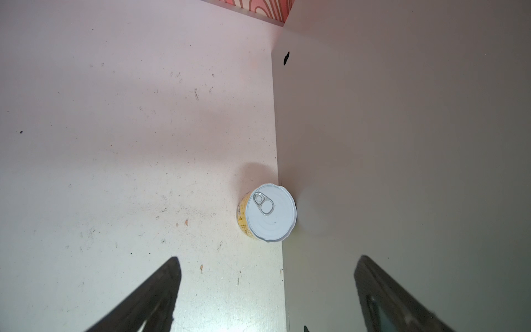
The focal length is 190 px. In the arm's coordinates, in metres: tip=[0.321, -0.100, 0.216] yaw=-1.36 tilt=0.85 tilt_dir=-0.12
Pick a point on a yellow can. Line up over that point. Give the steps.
Yellow can: pixel (270, 212)
Going straight down, the gripper lands at: (217, 244)
Error right in the image ≈ 0.060 m
Error up in the image ≈ 0.040 m
Image right, in the arm's axes = (cos(yaw), sin(yaw)) = (cos(-1.36), sin(-1.36)) = (0.209, -0.978)
Image up, in the arm's axes = (-sin(yaw), cos(yaw)) = (0.978, 0.209)
Move = error right × image right + error up × image up = 0.060 × (0.209, -0.978) + 0.040 × (0.978, 0.209) = (0.052, -0.050) m
New position = tip + move = (0.321, -0.100) + (0.052, -0.050) = (0.373, -0.150) m
Length of the move = √(0.052² + (-0.050)²) = 0.072 m
Already lined up (within 0.02 m)? 0.072 ≥ 0.02, so no
